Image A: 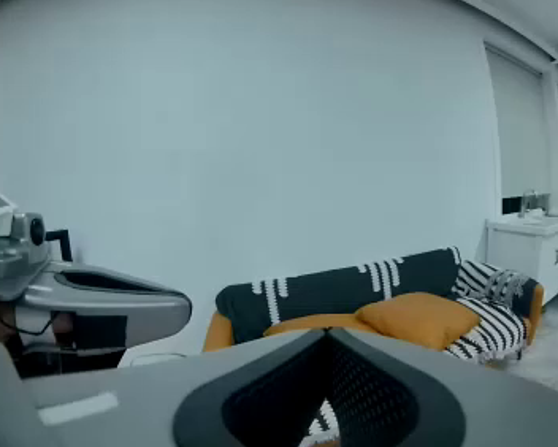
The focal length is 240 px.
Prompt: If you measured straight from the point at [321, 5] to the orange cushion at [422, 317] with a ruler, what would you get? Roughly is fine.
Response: around 1.9 meters

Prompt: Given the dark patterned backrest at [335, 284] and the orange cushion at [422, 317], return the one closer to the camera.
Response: the orange cushion

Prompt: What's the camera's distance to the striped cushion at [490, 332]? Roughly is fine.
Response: around 0.8 meters

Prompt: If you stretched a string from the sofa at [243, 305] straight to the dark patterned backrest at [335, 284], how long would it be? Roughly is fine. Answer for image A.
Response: around 0.5 meters

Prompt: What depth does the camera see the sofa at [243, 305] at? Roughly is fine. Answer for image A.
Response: around 1.2 meters

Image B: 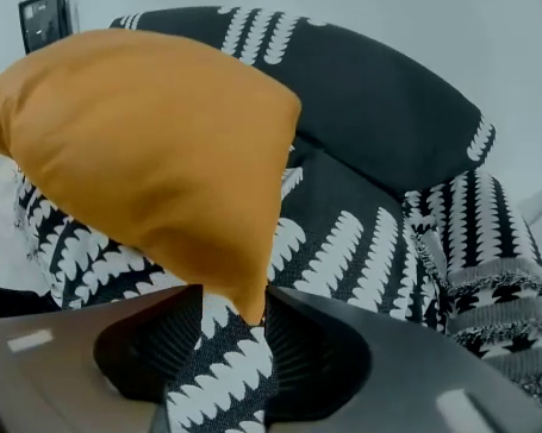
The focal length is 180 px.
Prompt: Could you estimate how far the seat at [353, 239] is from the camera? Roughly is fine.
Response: around 0.3 meters

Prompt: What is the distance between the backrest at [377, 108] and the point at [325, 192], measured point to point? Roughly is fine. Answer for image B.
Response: around 0.2 meters

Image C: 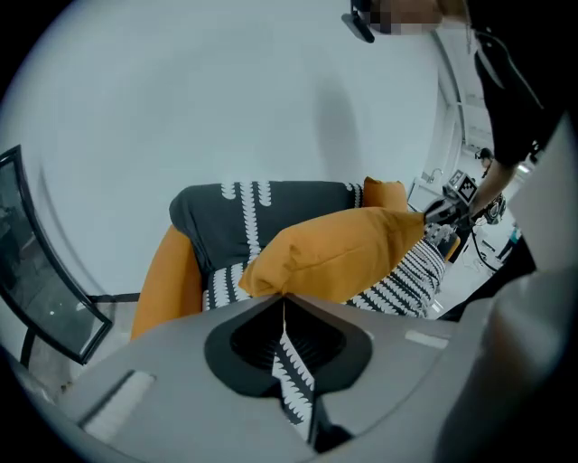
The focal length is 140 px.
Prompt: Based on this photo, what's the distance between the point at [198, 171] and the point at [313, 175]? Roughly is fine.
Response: around 0.5 meters

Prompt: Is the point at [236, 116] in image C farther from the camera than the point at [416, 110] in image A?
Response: no

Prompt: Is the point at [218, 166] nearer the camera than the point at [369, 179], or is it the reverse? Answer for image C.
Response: the point at [218, 166]

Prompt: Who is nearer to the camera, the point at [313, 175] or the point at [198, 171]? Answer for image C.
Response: the point at [198, 171]

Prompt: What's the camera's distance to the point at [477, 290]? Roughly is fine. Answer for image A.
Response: around 1.2 meters

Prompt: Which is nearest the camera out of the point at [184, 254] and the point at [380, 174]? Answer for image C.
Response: the point at [184, 254]

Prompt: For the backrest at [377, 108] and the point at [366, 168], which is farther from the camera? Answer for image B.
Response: the point at [366, 168]

